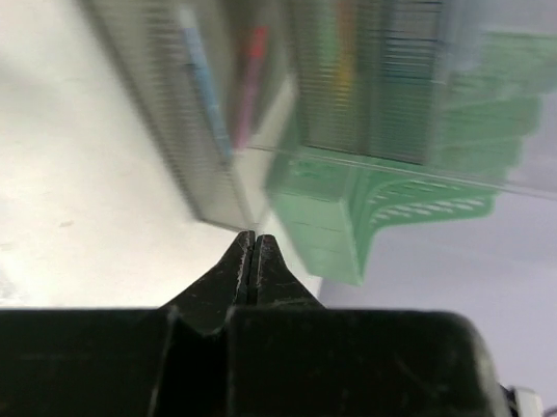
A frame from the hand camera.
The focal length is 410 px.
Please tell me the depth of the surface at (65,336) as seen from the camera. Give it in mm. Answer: 33 mm
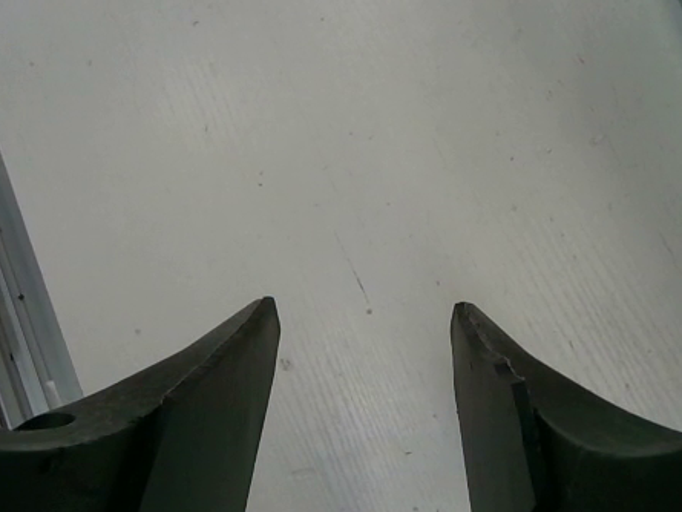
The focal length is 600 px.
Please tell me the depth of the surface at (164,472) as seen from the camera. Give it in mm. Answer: 77 mm
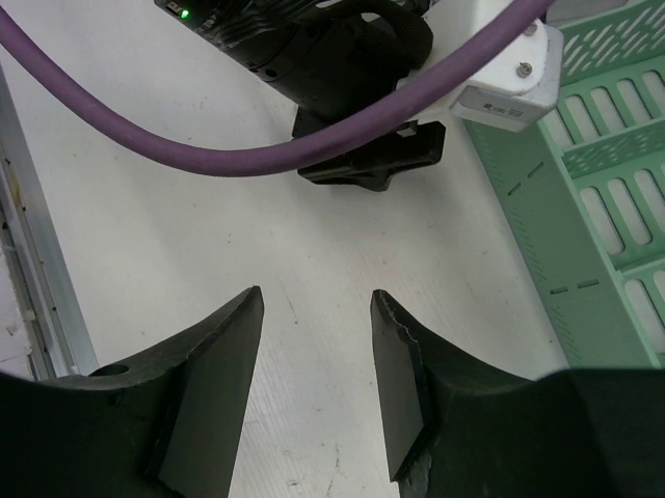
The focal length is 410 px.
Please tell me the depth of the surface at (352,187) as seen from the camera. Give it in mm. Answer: 337 mm
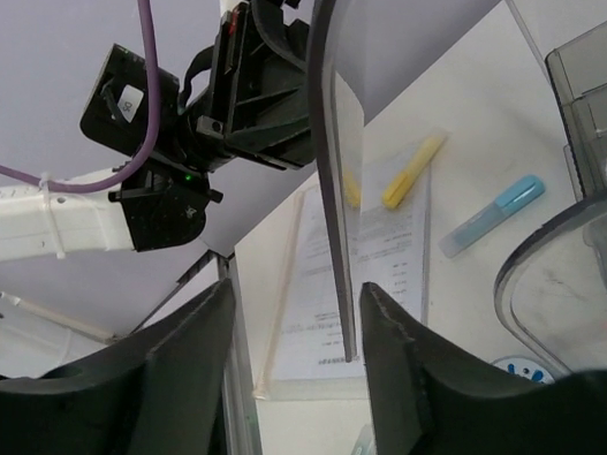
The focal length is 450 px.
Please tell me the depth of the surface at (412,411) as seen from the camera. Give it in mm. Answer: 74 mm
